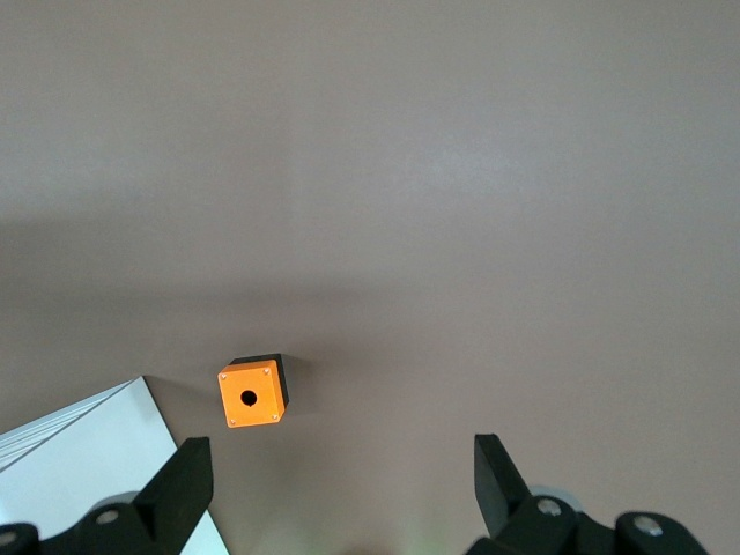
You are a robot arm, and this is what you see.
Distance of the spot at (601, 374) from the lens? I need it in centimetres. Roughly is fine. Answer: 64 cm
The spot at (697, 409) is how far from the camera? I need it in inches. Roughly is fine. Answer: 25 in
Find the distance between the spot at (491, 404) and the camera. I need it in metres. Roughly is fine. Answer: 0.65 m
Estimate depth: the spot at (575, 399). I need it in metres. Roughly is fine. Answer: 0.65 m
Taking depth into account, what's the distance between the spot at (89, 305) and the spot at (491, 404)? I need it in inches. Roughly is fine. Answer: 24 in
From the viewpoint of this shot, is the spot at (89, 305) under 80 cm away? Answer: Yes
